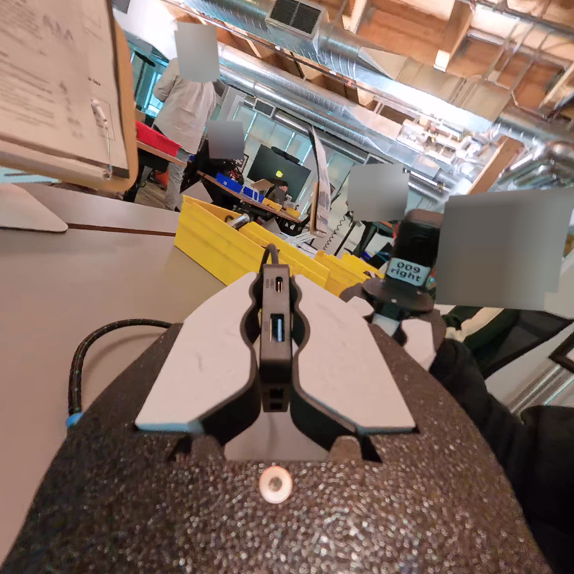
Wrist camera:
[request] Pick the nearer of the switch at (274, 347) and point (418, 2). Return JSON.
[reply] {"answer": "switch at (274, 347)"}
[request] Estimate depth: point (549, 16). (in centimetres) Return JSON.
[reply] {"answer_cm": 265.2}
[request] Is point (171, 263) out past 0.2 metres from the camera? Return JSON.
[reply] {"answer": true}
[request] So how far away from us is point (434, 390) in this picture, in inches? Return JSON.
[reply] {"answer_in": 2.8}
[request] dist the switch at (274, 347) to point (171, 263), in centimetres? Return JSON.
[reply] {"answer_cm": 42.5}
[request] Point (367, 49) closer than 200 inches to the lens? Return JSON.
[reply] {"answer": true}
